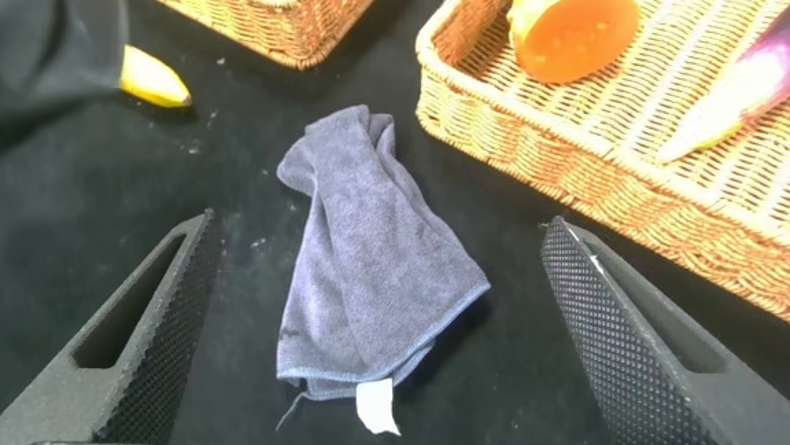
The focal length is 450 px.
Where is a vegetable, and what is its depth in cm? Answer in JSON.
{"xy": [572, 35], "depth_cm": 28.4}
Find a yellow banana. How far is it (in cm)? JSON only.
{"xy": [151, 81], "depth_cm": 35.9}
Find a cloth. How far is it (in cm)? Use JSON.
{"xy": [388, 279], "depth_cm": 27.3}
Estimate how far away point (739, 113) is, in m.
0.268
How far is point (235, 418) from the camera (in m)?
0.281
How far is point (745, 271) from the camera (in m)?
0.243
